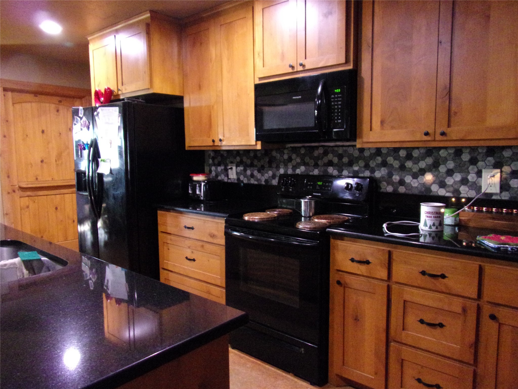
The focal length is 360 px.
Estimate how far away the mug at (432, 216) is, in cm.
201.3
